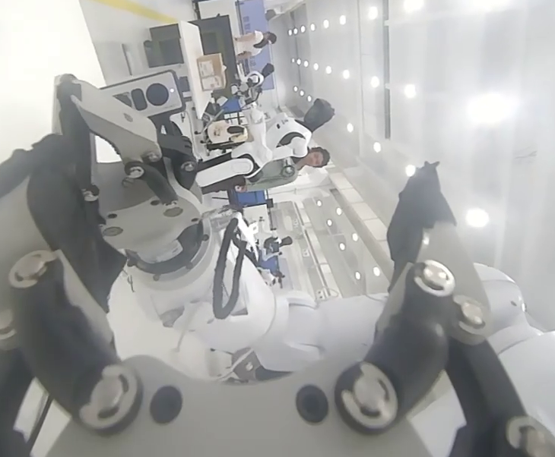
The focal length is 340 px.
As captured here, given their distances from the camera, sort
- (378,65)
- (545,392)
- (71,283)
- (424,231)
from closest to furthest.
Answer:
1. (71,283)
2. (424,231)
3. (545,392)
4. (378,65)

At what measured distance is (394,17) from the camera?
4942 mm

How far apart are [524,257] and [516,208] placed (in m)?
0.616

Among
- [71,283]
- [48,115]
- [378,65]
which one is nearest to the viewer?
[71,283]

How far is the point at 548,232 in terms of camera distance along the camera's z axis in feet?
13.911

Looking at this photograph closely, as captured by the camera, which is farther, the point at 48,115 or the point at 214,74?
the point at 214,74

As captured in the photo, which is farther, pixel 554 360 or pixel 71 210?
pixel 554 360

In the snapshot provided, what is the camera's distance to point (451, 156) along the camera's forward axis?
4920 millimetres

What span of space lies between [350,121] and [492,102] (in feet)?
8.628

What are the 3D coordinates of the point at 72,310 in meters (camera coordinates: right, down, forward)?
(-0.046, 0.017, 0.076)

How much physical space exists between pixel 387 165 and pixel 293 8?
11.081 ft

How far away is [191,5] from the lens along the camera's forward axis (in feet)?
15.669

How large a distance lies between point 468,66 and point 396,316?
5309mm

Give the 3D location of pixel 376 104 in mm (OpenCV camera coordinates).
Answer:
(1731, -2237, 5783)

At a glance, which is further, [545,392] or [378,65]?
[378,65]

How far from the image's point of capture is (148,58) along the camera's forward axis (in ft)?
8.296

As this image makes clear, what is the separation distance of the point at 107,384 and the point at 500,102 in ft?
16.917

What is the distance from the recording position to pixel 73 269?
0.085 m

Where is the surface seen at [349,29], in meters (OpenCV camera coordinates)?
(1.321, -3.674, 5.727)

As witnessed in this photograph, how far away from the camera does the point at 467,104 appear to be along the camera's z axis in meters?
4.470

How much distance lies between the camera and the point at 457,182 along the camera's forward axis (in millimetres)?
5000

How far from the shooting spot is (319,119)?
2453 mm

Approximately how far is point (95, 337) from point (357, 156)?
6.903m
